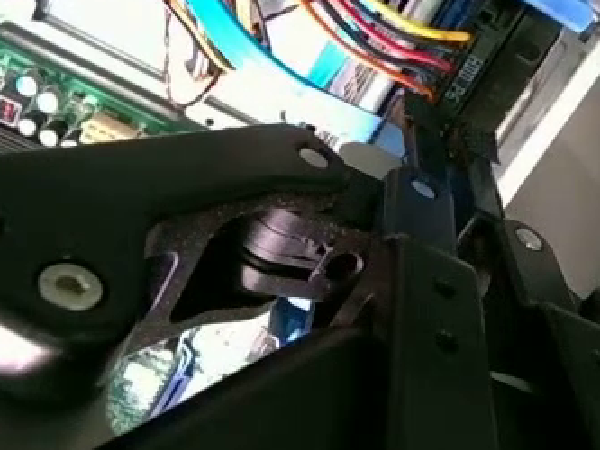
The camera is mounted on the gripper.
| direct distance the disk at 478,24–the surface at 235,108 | 18 centimetres |
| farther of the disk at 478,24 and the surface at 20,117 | the surface at 20,117 |
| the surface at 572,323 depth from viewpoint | 10 centimetres |
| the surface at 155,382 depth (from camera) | 38 centimetres |
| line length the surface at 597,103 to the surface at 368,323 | 21 centimetres |
